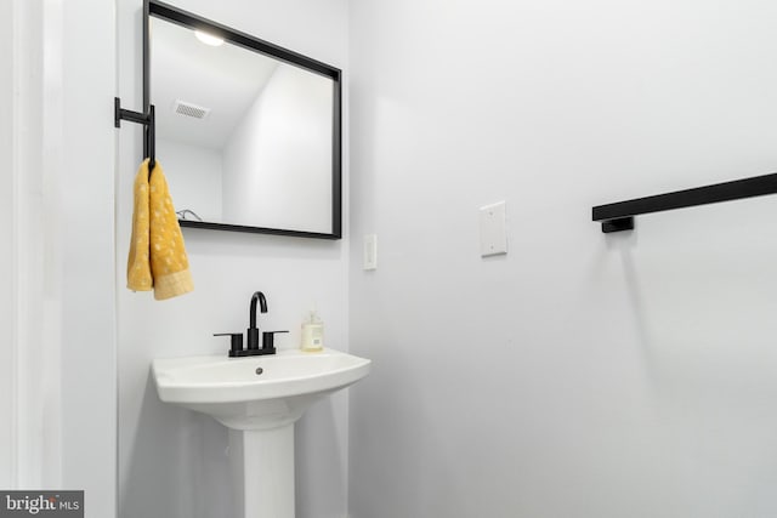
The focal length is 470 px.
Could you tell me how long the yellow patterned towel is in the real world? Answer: Roughly 12.1 inches at its longest.
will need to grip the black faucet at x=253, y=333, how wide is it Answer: Approximately 7.4 inches.
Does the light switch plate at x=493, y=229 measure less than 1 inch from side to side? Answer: no
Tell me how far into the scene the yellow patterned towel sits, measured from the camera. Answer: Roughly 40.0 inches.
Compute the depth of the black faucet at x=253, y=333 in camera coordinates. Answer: It's roughly 53.4 inches from the lens.
